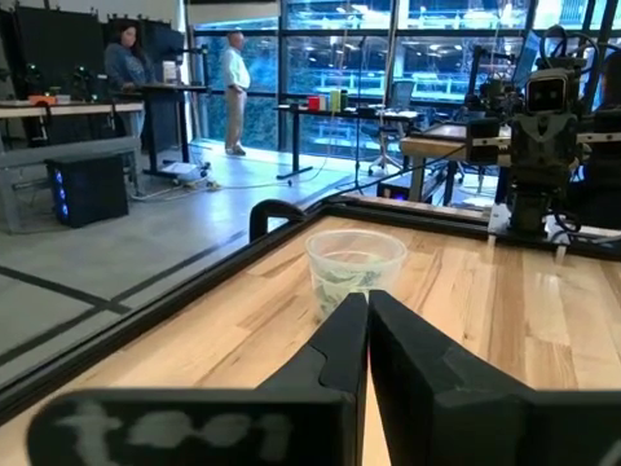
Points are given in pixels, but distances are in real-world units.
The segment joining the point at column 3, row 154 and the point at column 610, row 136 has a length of 3.37 meters.
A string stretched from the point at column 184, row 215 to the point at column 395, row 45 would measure 2.82 meters.
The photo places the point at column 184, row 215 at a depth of 3.44 meters.
